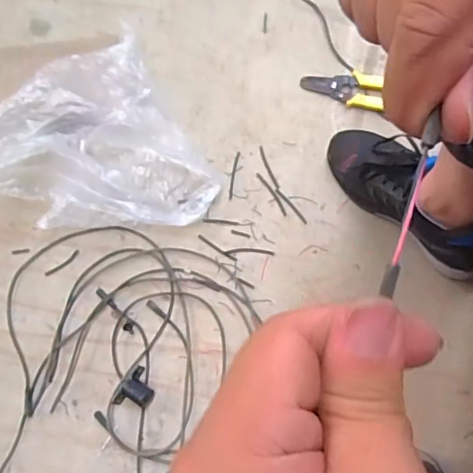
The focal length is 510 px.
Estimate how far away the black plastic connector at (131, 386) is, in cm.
71.2
